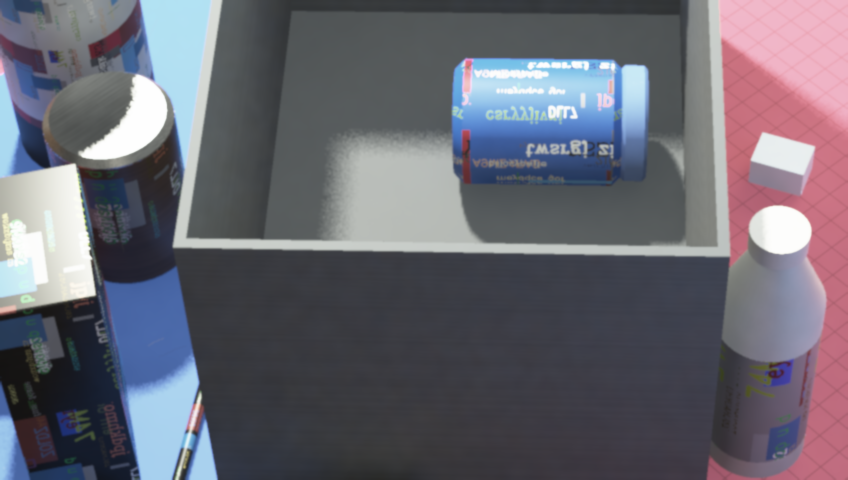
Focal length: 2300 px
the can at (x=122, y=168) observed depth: 1.3 m
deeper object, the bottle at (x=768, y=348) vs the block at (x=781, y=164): the block
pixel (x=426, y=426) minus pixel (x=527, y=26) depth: -0.3 m
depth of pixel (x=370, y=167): 1.4 m
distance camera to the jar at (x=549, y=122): 1.3 m
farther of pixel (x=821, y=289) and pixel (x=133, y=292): pixel (x=133, y=292)
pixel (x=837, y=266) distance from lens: 1.3 m
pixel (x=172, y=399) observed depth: 1.3 m
